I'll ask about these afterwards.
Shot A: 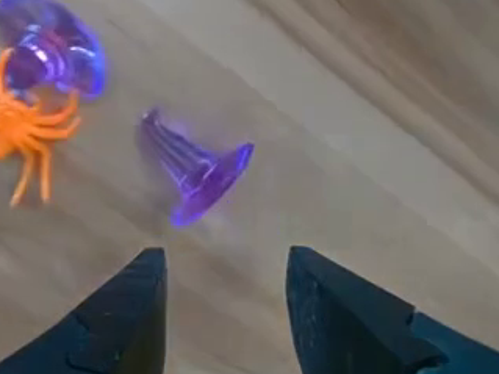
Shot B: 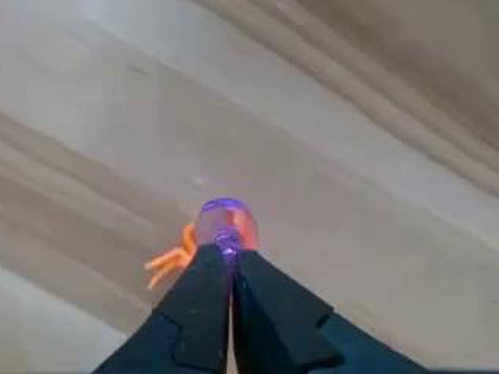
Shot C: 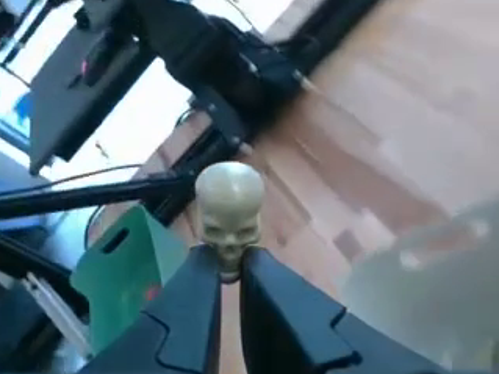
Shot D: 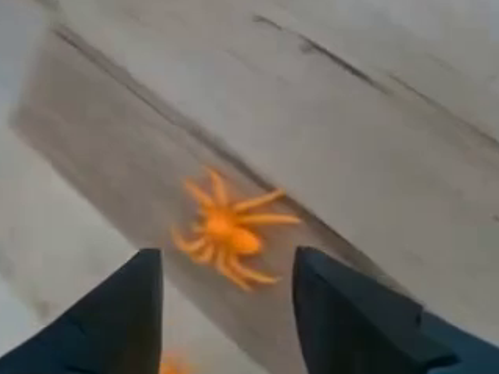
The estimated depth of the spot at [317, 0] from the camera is one hundred fourteen millimetres.
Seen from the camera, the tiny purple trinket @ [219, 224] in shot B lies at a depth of one hundred forty-three millimetres.
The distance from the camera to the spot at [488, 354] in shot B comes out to one hundred fifty-eight millimetres.
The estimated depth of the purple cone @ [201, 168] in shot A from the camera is one hundred twelve millimetres.
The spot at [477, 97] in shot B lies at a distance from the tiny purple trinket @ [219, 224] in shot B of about seventy-one millimetres.
